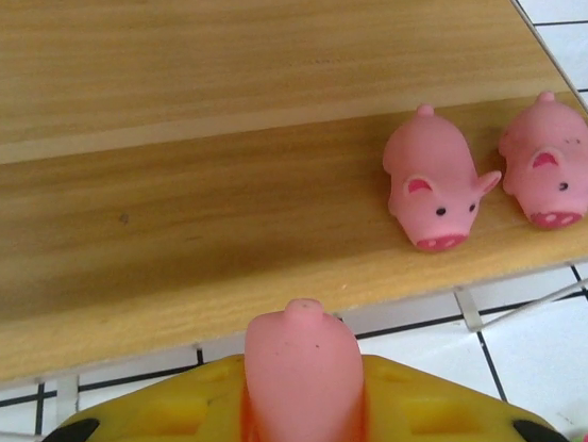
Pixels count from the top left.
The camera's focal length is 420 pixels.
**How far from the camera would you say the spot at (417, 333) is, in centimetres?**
Approximately 30.2cm

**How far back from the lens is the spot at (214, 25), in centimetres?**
Approximately 19.6cm

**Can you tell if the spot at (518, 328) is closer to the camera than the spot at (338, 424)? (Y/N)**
N

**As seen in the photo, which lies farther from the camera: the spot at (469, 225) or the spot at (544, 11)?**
The spot at (544, 11)

